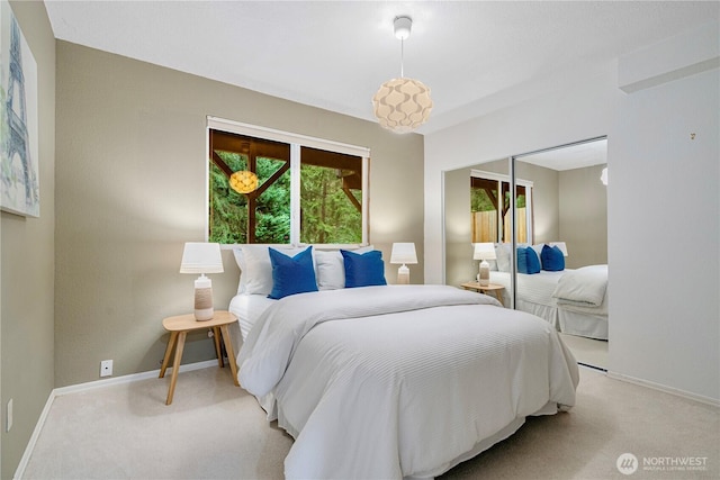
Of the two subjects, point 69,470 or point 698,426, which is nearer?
point 69,470

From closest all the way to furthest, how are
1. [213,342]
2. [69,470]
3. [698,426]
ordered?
1. [69,470]
2. [698,426]
3. [213,342]

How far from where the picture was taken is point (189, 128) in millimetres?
2980

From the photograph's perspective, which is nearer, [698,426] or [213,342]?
[698,426]

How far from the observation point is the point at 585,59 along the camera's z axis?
272 cm

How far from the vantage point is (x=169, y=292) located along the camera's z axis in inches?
112

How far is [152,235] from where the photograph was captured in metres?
2.79

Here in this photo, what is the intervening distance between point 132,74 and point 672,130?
4112mm

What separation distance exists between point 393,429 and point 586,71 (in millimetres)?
3203

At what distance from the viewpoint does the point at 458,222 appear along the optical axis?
13.8ft

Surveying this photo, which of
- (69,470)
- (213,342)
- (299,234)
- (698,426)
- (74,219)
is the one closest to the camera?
(69,470)

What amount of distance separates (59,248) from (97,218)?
311mm

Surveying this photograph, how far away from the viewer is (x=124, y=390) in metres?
2.51

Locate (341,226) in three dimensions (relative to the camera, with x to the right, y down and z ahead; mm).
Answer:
(-215, -156, 3984)

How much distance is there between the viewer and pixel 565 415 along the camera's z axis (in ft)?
6.96

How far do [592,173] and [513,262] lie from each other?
3.65 ft

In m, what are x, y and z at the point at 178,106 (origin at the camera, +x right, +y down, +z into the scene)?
(-1.55, -1.14, 2.93)

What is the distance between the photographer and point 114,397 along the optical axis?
2396 mm

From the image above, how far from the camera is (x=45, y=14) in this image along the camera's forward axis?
2156 millimetres

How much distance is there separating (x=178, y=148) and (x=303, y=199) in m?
1.25

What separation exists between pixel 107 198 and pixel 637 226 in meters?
4.07

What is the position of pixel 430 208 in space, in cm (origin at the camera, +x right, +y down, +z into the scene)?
(92, -41, 452)

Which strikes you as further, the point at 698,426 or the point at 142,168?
the point at 142,168
